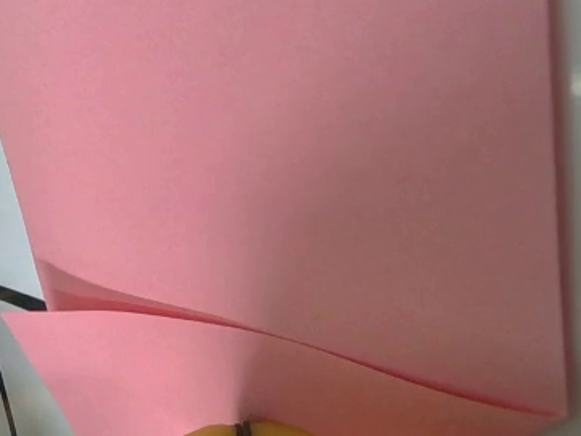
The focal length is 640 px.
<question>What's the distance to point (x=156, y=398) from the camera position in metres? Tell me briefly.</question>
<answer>Maybe 0.107 m.</answer>
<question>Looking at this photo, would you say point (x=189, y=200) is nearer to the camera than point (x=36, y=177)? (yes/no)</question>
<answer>Yes</answer>
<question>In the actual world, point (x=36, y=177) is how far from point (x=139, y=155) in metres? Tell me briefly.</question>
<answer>Roughly 0.033 m in a straight line.</answer>
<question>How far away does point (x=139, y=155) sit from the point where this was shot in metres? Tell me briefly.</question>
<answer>I'd estimate 0.093 m.</answer>
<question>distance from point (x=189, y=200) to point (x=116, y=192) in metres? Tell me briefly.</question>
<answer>0.017 m</answer>
